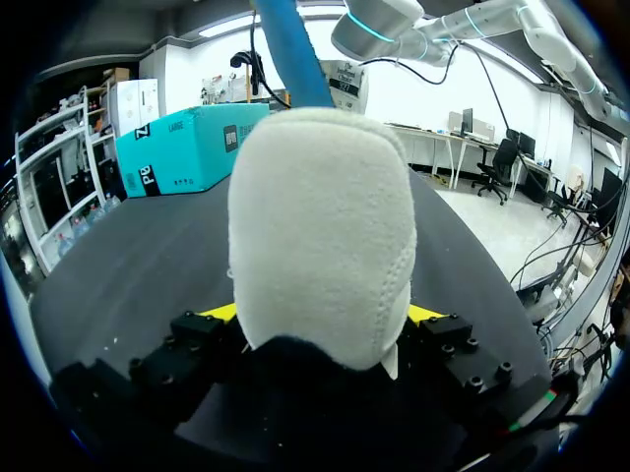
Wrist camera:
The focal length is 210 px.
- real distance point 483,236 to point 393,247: 206.3 cm.
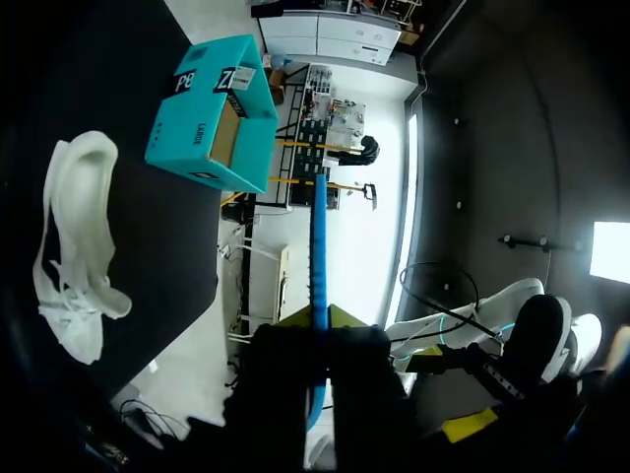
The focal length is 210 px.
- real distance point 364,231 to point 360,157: 121.1 cm.
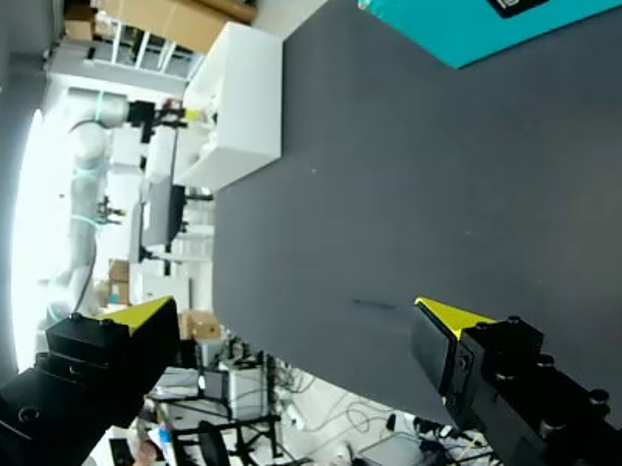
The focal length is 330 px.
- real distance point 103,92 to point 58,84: 468.2 cm.
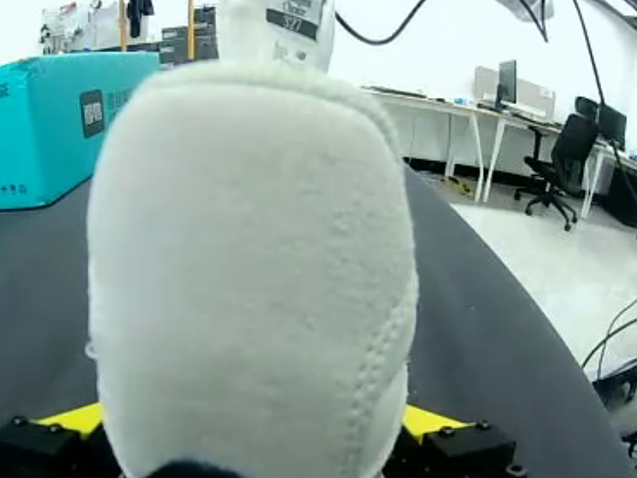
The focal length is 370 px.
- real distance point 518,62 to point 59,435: 391.9 cm.
